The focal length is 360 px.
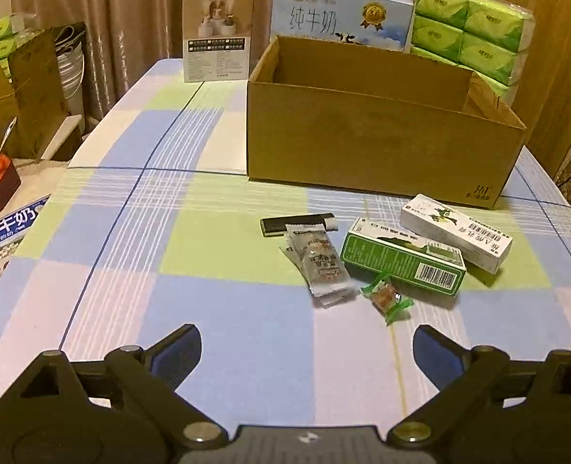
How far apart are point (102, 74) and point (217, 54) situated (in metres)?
1.151

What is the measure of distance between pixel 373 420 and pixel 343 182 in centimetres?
27.9

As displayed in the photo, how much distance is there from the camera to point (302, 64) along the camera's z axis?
0.520 m

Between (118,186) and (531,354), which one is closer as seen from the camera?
(531,354)

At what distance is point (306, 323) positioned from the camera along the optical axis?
29.6cm

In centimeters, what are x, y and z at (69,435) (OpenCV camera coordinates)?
(-4.2, 3.8, 5.1)

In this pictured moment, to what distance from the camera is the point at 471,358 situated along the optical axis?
87 millimetres

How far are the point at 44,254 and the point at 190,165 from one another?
0.217 meters

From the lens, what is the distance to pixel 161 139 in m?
0.496

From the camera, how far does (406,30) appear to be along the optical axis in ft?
1.891

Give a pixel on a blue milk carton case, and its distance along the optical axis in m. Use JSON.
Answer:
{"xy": [341, 18], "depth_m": 0.592}

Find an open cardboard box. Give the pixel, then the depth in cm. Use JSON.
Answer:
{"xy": [380, 148], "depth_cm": 38.6}

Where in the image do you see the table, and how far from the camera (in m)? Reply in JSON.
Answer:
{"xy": [221, 244], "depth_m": 0.357}

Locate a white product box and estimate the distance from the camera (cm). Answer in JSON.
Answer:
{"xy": [217, 33], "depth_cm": 58.6}

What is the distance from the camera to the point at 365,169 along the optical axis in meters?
0.409

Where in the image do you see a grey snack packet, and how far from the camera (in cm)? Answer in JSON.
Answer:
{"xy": [317, 263], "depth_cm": 31.5}

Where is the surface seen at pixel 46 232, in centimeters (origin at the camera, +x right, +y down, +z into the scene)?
(-27.9, -0.1, 35.0)

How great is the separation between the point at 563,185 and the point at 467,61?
51.9 cm

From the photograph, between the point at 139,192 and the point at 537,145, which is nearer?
the point at 139,192

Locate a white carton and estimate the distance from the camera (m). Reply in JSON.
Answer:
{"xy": [456, 231], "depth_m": 0.338}

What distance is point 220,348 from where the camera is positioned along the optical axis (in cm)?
27.3

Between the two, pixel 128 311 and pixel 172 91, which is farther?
pixel 172 91

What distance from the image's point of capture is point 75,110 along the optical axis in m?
1.362
